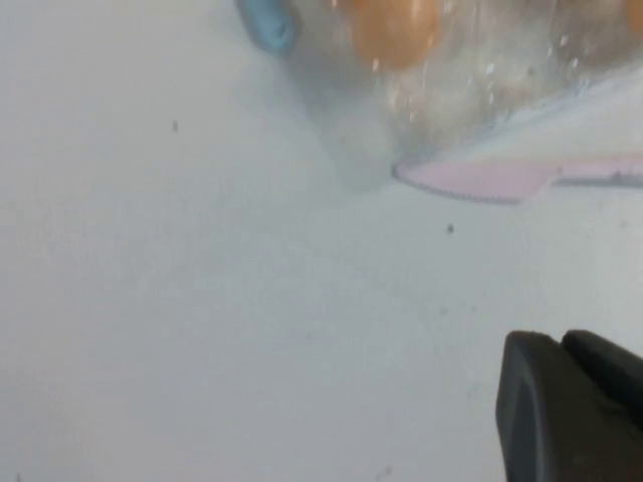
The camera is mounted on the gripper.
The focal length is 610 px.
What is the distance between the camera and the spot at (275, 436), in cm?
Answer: ~27.5 centimetres
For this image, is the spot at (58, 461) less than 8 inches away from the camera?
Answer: nope
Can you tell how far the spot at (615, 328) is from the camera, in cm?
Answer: ~29.2 centimetres
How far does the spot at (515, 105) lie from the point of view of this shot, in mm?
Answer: ~326 millimetres
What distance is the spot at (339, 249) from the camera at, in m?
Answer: ~0.299 metres
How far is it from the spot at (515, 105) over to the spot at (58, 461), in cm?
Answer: ~28.4 centimetres
